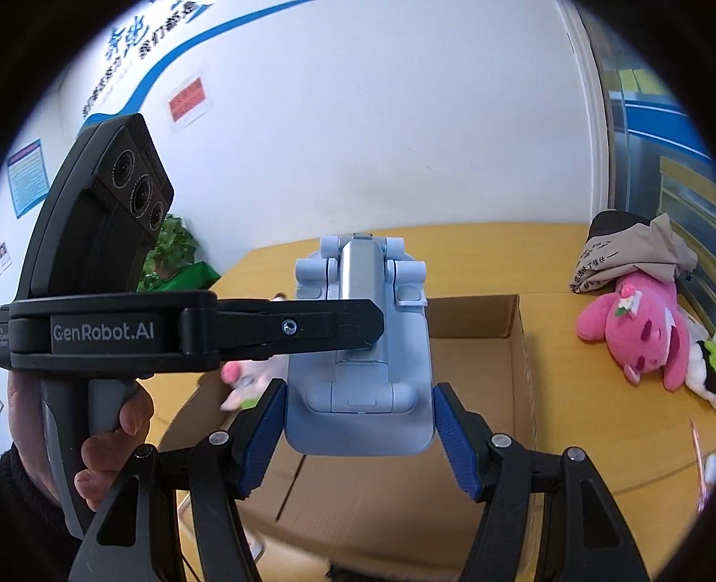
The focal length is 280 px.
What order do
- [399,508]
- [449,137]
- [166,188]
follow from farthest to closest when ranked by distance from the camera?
[449,137] > [399,508] > [166,188]

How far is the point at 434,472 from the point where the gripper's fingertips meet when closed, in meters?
0.217

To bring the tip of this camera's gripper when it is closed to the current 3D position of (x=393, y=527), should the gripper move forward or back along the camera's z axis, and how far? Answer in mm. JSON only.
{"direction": "forward", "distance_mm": 94}

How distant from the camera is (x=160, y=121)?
775 millimetres

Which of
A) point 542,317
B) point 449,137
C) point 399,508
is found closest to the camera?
point 399,508

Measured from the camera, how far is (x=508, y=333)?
1.269 ft

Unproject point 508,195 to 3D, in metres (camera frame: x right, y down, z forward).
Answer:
(0.459, -0.354, 0.713)

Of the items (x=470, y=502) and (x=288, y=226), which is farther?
(x=288, y=226)

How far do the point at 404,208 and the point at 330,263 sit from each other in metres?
0.789

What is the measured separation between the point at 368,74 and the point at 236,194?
670 millimetres

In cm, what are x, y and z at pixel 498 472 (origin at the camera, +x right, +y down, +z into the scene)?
(3.9, 4.6, 6.1)

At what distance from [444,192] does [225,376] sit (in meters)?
0.770

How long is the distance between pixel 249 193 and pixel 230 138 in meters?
0.240

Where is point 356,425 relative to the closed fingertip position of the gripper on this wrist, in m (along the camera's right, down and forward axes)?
(-0.002, 0.010, -0.023)

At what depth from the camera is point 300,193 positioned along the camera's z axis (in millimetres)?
894

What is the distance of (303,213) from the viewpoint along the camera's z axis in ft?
3.093

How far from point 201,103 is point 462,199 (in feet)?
3.447

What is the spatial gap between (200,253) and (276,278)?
0.715 metres

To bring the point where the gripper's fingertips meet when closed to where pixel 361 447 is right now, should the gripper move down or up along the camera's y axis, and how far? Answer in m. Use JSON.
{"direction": "down", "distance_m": 0.021}

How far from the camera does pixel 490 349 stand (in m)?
0.385

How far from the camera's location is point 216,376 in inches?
15.25

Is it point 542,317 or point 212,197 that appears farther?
point 212,197

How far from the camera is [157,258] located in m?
0.988

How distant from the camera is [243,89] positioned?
0.666 metres

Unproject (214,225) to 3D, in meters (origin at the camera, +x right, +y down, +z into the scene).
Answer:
(-0.650, -0.379, 1.070)

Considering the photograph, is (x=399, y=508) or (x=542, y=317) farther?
(x=542, y=317)

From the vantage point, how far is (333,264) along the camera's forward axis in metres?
0.134
